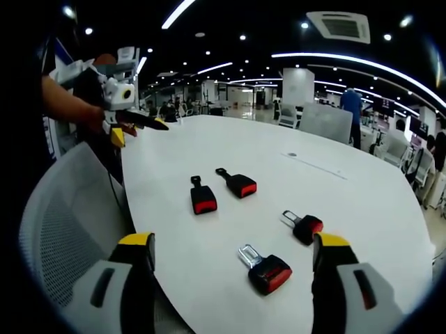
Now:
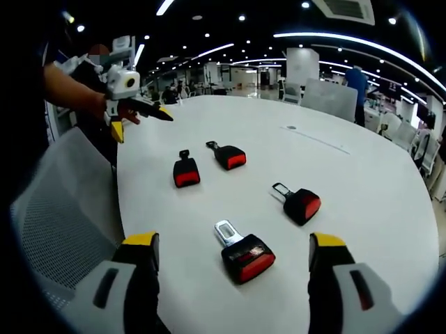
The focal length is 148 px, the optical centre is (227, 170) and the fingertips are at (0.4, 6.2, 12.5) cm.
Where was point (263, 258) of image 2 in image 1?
[284, 273]
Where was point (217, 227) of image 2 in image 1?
[241, 251]
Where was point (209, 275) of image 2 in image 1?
[237, 291]
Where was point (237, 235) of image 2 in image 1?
[259, 257]
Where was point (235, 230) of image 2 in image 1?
[256, 253]
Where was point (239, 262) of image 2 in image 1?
[267, 277]
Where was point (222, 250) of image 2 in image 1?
[249, 270]
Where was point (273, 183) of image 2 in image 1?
[283, 211]
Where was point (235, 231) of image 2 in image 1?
[256, 253]
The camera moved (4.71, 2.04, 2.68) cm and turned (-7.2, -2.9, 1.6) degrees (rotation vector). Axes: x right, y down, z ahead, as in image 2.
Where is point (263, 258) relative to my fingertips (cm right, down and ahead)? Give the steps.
Match in image 1: (284, 273)
Lens distortion: too large to triangulate
Depth by eye ≈ 13.2 cm
Right of the camera ≈ 3.8 cm
Down from the camera ≈ 9.2 cm
From the fingertips = (right, down, depth) − fingertips = (3.8, 9.2, 13.2) − (0.4, 6.2, 12.5) = (3.4, 3.0, 0.7) cm
Between the fingers? no
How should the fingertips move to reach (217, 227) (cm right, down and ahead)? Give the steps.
Match in image 1: (241, 251)
Lens distortion: significant, but it mostly cancels in the depth
Corrected for the turn = (241, 251) rotated by (7.2, 2.9, -1.6) degrees = (249, 228)
Parallax in x = 249 − 217 = 32 px
Pixels from centre = 249 − 227 = 22 px
Depth = (focal length × move right − pixels from centre × move ahead) / parallax = (148 × 4.71 − 22 × 2.68) / 32 = (697.08 − 58.96) / 32 = 638.12 / 32 = 19.9 cm
Right of the camera ≈ -1.4 cm
Down from the camera ≈ 8.0 cm
From the fingertips = (right, down, depth) − fingertips = (-1.4, 8.0, 19.9) − (0.4, 6.2, 12.5) = (-1.8, 1.8, 7.4) cm
Between the fingers? no
